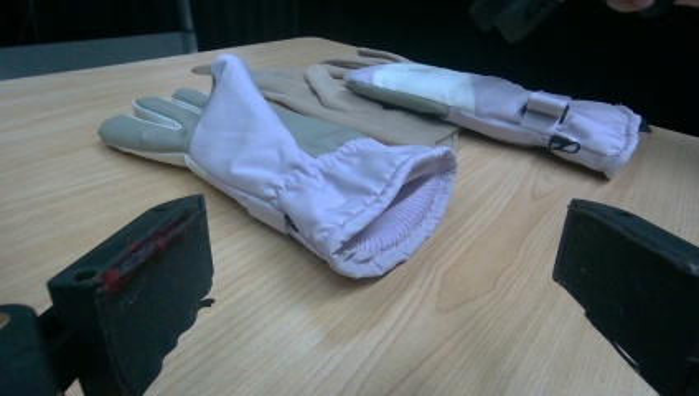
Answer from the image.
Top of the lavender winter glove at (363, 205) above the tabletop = 6.1 centimetres
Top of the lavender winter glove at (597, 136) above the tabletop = 4.5 centimetres
